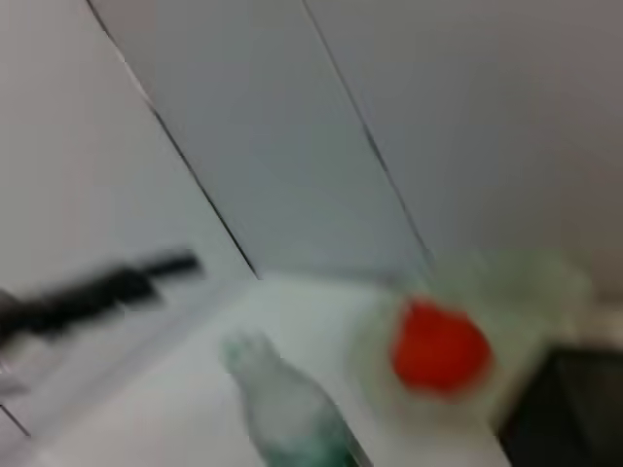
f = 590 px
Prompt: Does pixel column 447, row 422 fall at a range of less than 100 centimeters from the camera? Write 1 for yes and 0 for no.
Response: 1

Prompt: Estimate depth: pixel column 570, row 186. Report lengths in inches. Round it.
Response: Roughly 19 inches from the viewpoint.

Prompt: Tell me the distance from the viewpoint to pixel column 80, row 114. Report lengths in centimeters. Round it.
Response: Looks like 83 centimeters.

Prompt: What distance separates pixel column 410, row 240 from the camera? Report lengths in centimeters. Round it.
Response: It's roughly 67 centimeters from the lens.

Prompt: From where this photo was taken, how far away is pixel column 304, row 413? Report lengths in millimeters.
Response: Roughly 370 millimeters from the viewpoint.

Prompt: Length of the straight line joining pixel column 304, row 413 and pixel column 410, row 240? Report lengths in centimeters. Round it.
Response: About 33 centimeters, straight-line.

